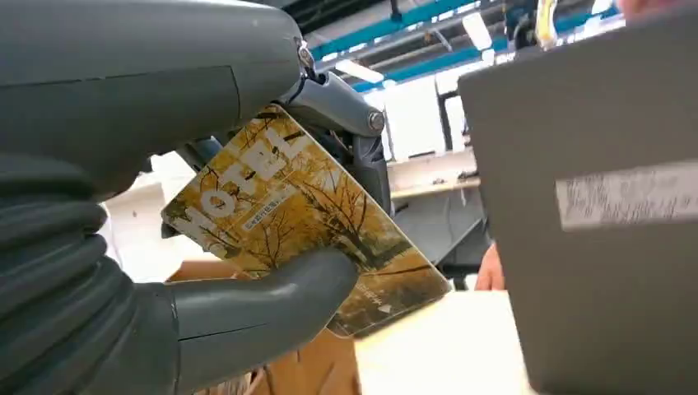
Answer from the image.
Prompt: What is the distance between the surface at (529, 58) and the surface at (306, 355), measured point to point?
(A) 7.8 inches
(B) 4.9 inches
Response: A

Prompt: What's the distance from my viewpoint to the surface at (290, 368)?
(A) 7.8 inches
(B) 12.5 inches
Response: A

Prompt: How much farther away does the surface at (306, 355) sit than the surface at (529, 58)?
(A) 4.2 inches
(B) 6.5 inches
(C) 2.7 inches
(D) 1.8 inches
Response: D

